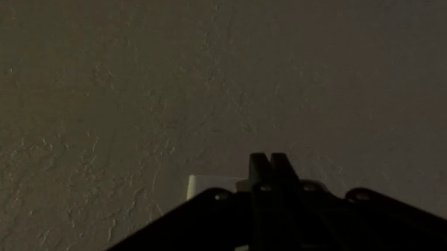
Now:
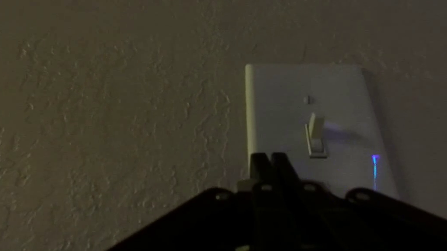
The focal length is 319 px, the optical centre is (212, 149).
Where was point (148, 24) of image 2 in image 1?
[88, 115]
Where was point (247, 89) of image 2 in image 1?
hidden
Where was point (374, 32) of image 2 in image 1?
[333, 144]
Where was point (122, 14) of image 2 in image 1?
[61, 102]
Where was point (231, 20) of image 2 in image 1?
[181, 118]
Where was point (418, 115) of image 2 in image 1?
out of view
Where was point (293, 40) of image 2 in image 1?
[246, 147]
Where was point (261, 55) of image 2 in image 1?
[209, 163]
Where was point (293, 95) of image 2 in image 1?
hidden
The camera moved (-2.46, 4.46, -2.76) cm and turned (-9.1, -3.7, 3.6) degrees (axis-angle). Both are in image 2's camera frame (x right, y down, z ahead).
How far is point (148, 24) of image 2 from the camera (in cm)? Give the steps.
Match in image 1: (88, 115)
Lens distortion: small
With the camera's turn undone = (88, 115) rotated by (9.1, 3.7, -3.6) degrees = (105, 71)
Parallax in y = 71 - 24 = 47 px
Pixels from centre = 71 - 149 = -78 px
Depth = (focal length * move down - pixels from centre * move ahead) / parallax = (319 * 4.46 - (-78) * (-2.76)) / 47 = (1422.74 - 215.28) / 47 = 1207.46 / 47 = 25.7 cm
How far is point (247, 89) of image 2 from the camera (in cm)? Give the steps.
Match in image 1: hidden, so can't triangulate
Depth ≈ 21.5 cm
